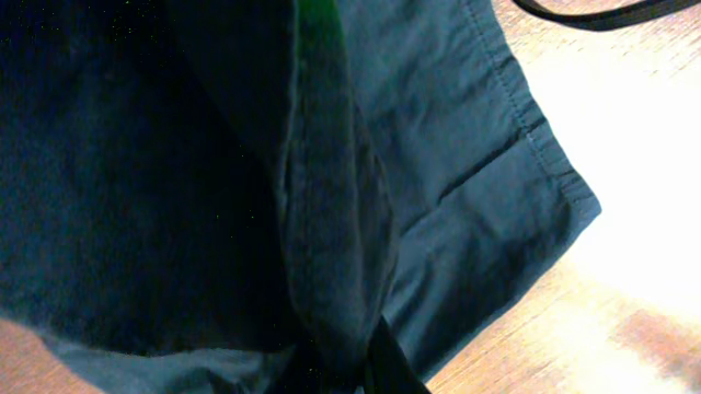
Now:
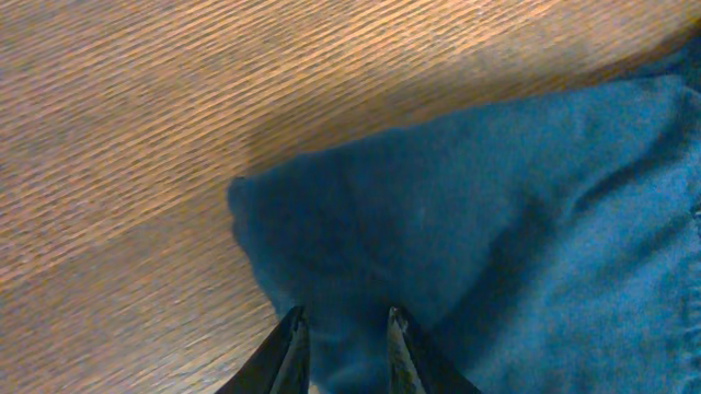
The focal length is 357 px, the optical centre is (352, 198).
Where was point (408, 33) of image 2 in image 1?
out of view
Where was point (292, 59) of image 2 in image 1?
out of view
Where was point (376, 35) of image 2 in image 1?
out of view
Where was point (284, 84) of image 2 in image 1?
out of view
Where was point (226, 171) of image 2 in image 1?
out of view
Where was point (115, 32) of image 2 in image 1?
out of view
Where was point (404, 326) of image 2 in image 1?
on the gripper
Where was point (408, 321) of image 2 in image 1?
on the gripper
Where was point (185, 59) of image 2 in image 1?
out of view
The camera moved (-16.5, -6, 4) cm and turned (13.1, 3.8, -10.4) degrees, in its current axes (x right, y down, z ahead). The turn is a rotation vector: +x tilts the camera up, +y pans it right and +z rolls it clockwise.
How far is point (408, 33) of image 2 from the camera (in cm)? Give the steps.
Match in image 1: out of view, so can't triangulate
Depth: about 13.7 cm
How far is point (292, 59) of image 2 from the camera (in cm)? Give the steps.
Match in image 1: out of view, so can't triangulate
Depth: about 13.1 cm
